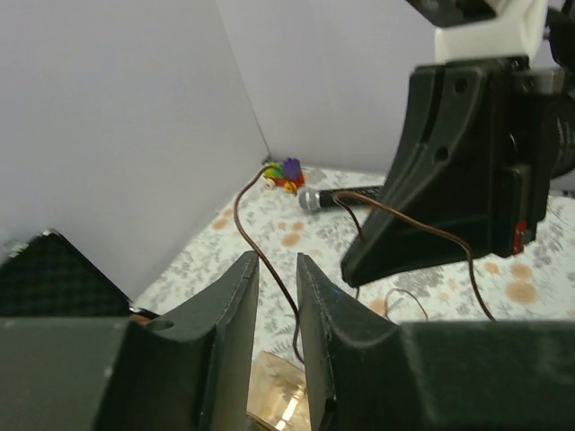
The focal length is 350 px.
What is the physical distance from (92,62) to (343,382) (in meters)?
0.71

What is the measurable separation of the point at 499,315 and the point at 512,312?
0.060 feet

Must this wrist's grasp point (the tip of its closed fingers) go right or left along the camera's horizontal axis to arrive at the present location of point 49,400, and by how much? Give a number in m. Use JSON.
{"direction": "left", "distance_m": 0.018}

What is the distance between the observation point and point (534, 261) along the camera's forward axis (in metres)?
0.54

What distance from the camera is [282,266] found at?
68.4cm

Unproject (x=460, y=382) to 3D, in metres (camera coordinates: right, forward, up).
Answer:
(0.016, 0.031, -0.014)

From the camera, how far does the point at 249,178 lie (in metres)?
0.97

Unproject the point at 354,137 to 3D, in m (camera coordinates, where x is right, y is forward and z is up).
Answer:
(0.175, 0.835, 0.192)

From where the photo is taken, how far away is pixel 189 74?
76.6cm

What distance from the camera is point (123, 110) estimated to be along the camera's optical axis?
2.181ft

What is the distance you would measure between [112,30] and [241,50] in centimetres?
30.5

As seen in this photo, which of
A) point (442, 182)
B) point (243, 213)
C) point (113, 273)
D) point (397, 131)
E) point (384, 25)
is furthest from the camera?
point (243, 213)

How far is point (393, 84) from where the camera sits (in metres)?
0.70

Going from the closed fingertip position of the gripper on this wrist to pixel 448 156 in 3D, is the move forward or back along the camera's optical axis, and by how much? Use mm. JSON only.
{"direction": "forward", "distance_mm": 21}

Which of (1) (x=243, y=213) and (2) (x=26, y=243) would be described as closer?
(2) (x=26, y=243)

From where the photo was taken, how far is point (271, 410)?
486 mm

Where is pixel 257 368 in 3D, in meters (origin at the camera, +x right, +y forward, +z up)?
(-0.033, 0.497, -0.212)

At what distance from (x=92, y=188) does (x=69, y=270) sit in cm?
15.3

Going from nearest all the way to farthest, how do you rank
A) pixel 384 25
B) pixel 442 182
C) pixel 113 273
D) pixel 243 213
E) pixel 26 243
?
pixel 442 182, pixel 26 243, pixel 384 25, pixel 113 273, pixel 243 213

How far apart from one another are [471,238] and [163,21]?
72.9 cm

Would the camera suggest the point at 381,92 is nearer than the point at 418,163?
No

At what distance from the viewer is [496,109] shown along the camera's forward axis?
0.531 ft

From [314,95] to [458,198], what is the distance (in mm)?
690

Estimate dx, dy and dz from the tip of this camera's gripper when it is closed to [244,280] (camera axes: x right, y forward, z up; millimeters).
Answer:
(-10, -41, -1)

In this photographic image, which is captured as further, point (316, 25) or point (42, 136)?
point (316, 25)

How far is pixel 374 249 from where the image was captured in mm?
188

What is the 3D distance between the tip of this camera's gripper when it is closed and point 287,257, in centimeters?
55.2
